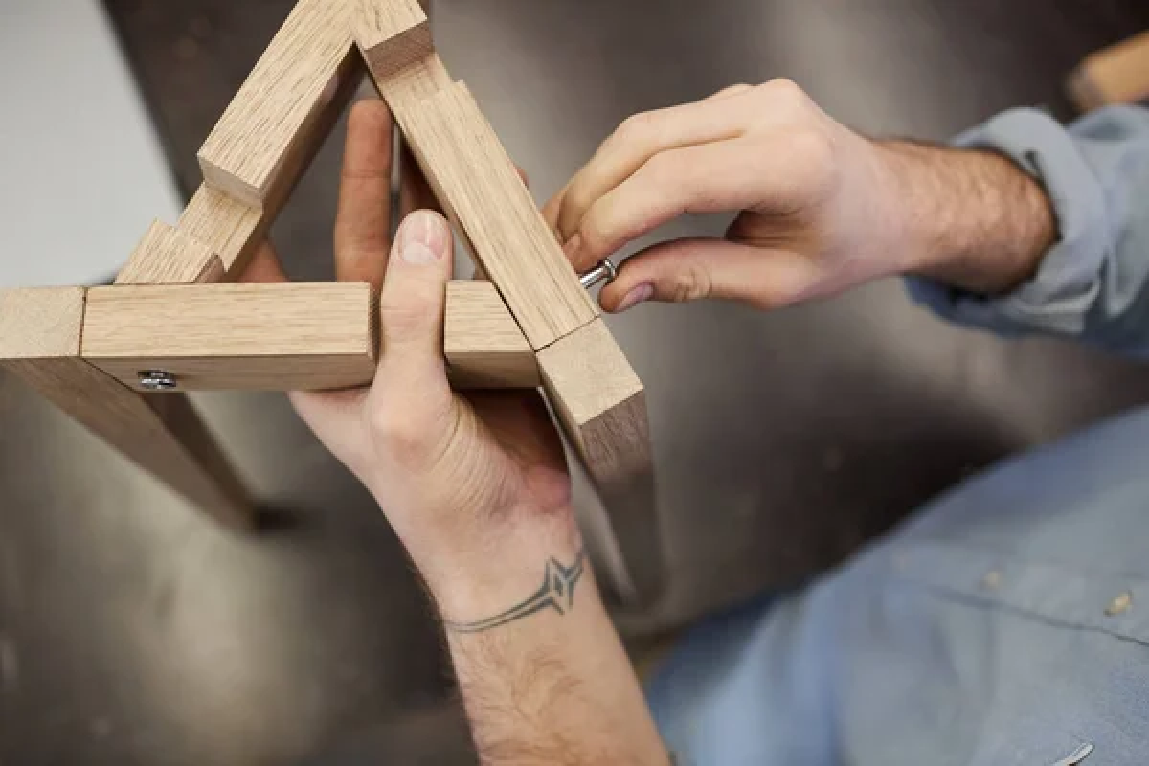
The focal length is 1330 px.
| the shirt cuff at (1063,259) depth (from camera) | 55.2 cm |
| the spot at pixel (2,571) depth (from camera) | 76.2 cm |
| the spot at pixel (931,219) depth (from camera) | 53.5 cm |
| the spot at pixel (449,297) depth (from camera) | 44.1 cm |
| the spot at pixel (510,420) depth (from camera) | 52.7 cm |
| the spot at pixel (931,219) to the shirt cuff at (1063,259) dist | 6.3 cm |
